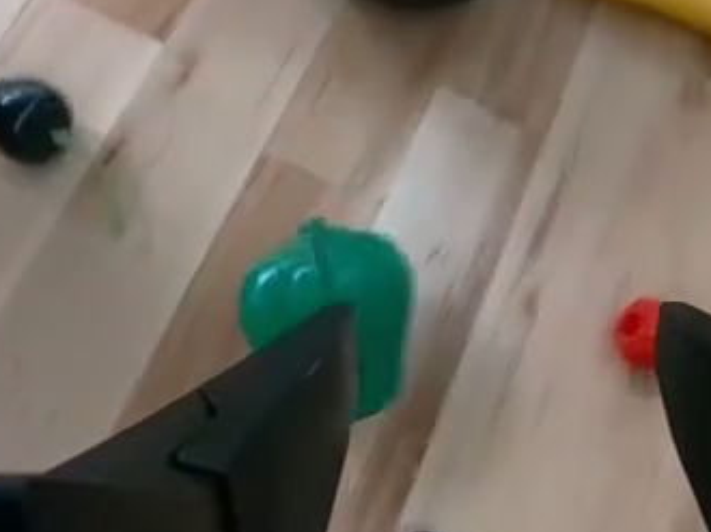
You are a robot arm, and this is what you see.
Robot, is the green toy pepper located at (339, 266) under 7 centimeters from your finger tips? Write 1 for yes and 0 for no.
0

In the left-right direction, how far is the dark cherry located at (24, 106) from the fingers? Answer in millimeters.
left 134 millimeters

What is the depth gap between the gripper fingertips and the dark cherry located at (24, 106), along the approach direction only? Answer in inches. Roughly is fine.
roughly 4 inches

